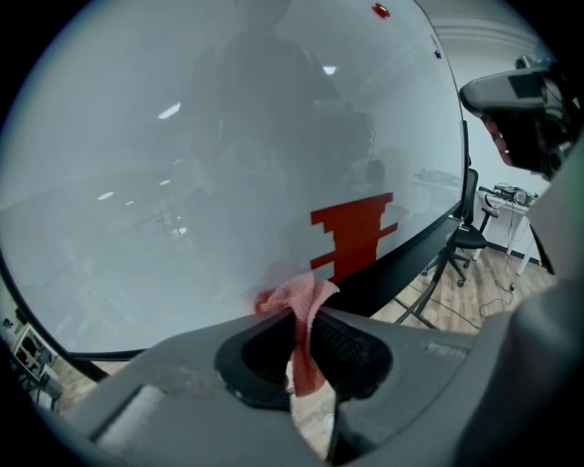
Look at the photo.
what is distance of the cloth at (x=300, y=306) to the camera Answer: Its depth is about 9.7 cm.
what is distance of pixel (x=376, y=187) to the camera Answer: Its depth is about 12.2 cm.
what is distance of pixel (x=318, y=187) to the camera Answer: Its depth is about 9.9 cm.
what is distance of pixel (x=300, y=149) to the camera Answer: Its depth is about 8.5 cm.
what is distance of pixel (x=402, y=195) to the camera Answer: Its depth is about 14.4 cm.
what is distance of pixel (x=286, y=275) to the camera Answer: Its depth is about 11.4 cm.
